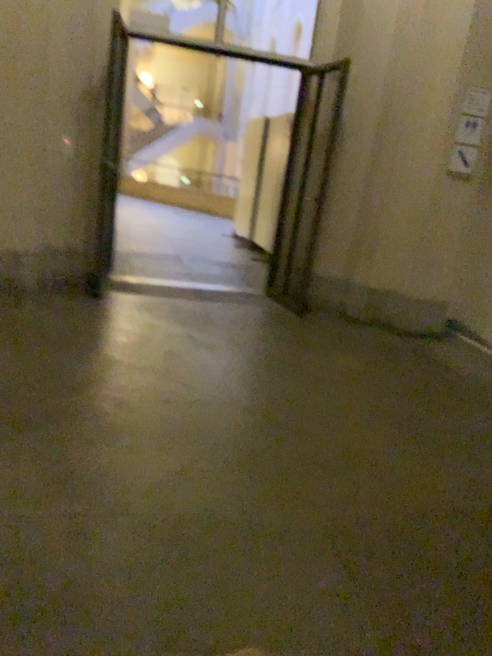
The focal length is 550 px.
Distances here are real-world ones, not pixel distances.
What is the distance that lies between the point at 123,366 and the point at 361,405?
4.52 ft

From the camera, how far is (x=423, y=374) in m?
3.85

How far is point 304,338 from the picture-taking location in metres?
4.26

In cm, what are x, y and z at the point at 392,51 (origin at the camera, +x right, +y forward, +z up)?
(122, 456, 223)

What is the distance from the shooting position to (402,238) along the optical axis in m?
4.72

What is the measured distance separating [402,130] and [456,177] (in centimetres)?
59

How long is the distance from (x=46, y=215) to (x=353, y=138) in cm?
268

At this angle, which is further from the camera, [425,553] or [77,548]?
[425,553]

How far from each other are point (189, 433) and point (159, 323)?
170 cm

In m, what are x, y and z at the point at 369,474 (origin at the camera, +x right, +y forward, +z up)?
(0.54, 2.41, -0.67)

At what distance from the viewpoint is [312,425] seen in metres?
2.79

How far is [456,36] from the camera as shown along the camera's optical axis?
4223 millimetres

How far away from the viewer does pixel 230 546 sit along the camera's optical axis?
5.98 ft

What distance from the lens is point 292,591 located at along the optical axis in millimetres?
1660

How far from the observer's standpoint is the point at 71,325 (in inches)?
146

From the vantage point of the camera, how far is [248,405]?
9.61 feet

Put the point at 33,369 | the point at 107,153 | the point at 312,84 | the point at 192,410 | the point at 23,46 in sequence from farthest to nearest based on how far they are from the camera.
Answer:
the point at 312,84 → the point at 107,153 → the point at 23,46 → the point at 33,369 → the point at 192,410

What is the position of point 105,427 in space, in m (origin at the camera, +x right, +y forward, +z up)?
(-0.62, 2.44, -0.48)

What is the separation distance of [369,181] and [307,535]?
358cm

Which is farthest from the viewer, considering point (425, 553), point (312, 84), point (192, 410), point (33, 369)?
point (312, 84)

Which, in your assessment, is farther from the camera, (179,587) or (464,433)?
(464,433)

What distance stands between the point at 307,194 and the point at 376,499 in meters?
3.24

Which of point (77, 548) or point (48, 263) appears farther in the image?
point (48, 263)
